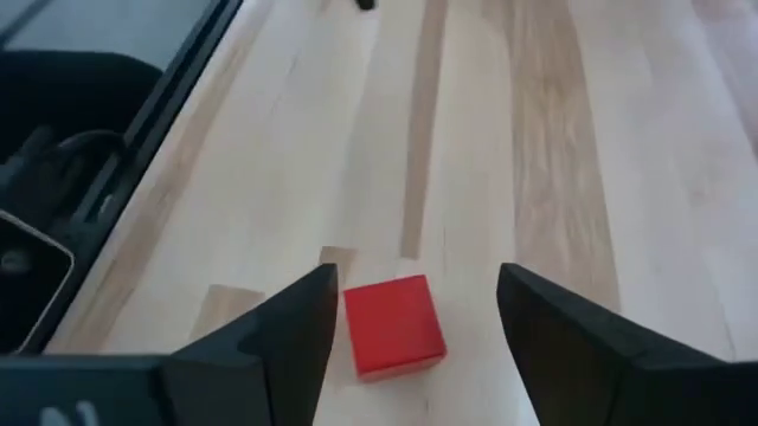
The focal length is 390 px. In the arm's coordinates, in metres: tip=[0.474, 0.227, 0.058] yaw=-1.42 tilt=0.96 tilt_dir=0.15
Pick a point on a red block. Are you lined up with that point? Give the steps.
Red block: at (396, 333)
Where the gripper would land, going straight down: (415, 315)
Offset right in the picture: about -0.007 m
Offset up in the picture: about -0.006 m
Picture right, in the arm's axes = (cos(yaw), sin(yaw)) = (cos(-1.42), sin(-1.42)) = (0.150, -0.989)
Picture up, in the arm's axes = (-sin(yaw), cos(yaw)) = (0.989, 0.150)
Move = offset right * picture right + offset up * picture up = -0.007 * (0.150, -0.989) + (-0.006) * (0.989, 0.150) = (-0.007, 0.006) m
Goal = tip + move = (0.474, 0.227) + (-0.007, 0.006) = (0.467, 0.233) m
Length of the move = sqrt((-0.007)^2 + 0.006^2) = 0.009 m
Lined up (within 0.02 m)? 0.009 < 0.02, so yes
